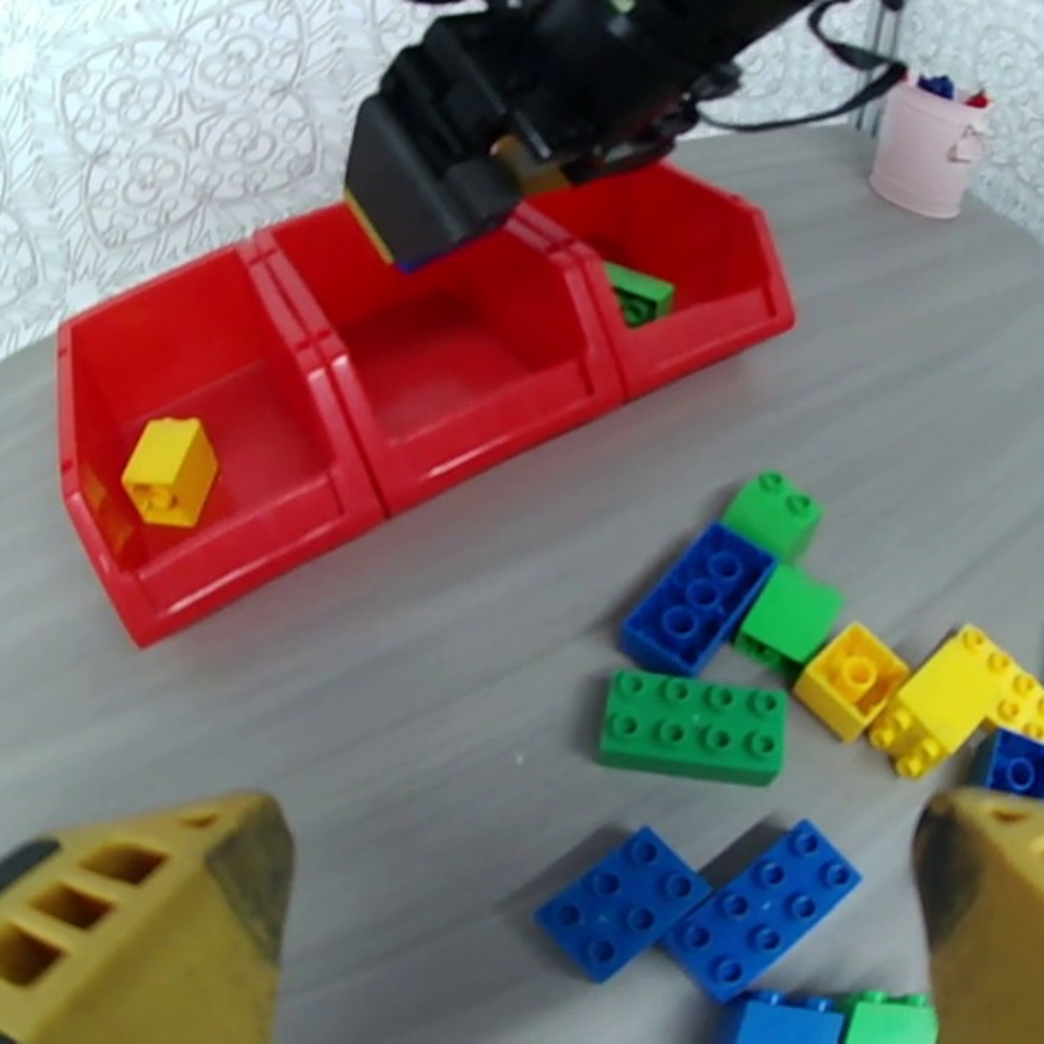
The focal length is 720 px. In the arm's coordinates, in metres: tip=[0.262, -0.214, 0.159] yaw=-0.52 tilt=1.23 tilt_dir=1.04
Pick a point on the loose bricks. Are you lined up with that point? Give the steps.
Loose bricks: at (692, 725)
Where the gripper would land, going straight down: (571, 953)
Gap right in the picture ≈ 0.041 m
Gap up in the picture ≈ 0.081 m
Picture right, in the arm's axes = (cos(yaw), sin(yaw)) = (cos(-0.52), sin(-0.52)) = (0.868, -0.497)
Picture up, in the arm's axes = (-sin(yaw), cos(yaw)) = (0.497, 0.868)
Move = gap right · picture right + gap up · picture up = 0.041 · (0.868, -0.497) + 0.081 · (0.497, 0.868) = (0.076, 0.050) m
New position = tip + move = (0.262, -0.214) + (0.076, 0.050) = (0.338, -0.164) m
Length of the move = √(0.076² + 0.050²) = 0.091 m
Lined up (within 0.02 m)? 0.091 ≥ 0.02, so no
